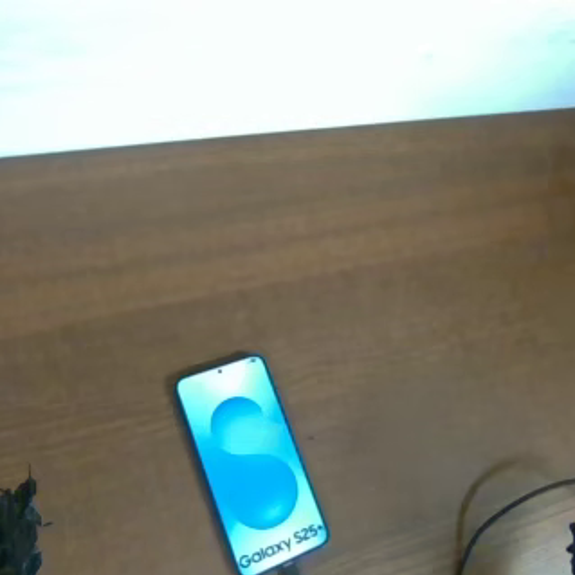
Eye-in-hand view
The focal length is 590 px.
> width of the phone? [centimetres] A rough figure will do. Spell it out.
Seven centimetres.
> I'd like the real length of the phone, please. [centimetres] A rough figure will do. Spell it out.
Sixteen centimetres.
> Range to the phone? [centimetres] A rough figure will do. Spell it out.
Forty-five centimetres.
